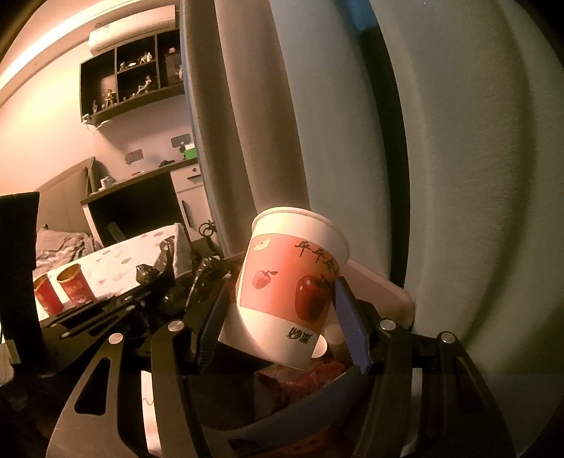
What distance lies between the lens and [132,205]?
1409 millimetres

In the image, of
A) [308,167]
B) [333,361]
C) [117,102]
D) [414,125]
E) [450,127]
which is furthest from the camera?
[117,102]

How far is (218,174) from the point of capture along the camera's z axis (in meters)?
0.413

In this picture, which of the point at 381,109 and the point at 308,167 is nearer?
the point at 381,109

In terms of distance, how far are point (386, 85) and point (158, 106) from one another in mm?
2009

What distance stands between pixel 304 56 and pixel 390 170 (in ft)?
0.511

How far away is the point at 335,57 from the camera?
0.495 ft

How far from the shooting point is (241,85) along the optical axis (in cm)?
27.3

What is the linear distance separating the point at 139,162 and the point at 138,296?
6.357ft

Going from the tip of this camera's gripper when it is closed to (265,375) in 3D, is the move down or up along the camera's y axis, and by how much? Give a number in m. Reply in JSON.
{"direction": "down", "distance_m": 0.196}

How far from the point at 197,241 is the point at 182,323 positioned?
1424mm

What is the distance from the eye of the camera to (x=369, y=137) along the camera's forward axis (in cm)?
16.8

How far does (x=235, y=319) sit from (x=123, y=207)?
180.3 centimetres

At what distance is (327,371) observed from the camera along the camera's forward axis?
0.291 m

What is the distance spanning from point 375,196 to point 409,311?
11.3 centimetres

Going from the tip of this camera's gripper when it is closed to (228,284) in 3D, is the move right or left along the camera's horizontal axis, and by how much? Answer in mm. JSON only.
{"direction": "left", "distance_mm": 29}

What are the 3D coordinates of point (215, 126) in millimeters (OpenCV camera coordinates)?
(-126, -200, 372)

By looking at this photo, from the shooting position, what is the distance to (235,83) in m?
0.275

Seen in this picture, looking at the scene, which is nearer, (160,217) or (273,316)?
(273,316)

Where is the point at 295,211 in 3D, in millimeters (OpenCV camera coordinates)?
(8, -11, 118)

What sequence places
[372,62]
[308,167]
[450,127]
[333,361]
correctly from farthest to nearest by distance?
[333,361] → [308,167] → [372,62] → [450,127]

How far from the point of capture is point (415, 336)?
68 millimetres

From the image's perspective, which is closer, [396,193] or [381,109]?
[381,109]

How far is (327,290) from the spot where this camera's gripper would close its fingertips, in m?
0.031

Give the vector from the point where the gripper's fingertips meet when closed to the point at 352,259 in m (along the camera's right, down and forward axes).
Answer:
(0.086, -0.001, 0.127)

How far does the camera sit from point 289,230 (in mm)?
114

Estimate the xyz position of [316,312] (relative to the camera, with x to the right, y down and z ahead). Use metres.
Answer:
(0.017, 0.041, 0.102)
